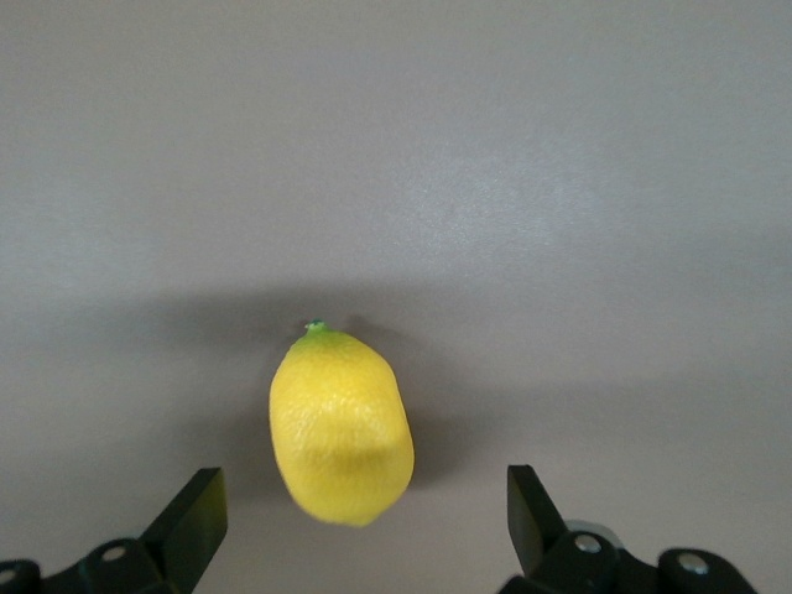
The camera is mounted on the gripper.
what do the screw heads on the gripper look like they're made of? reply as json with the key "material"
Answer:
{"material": "metal"}
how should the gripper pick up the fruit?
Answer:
gently, around its middle
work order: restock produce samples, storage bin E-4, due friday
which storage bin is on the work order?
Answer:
E-4
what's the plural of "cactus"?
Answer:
cacti or cactuses
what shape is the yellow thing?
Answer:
oval, narrower at the stem end
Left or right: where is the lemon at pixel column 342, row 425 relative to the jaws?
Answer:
left
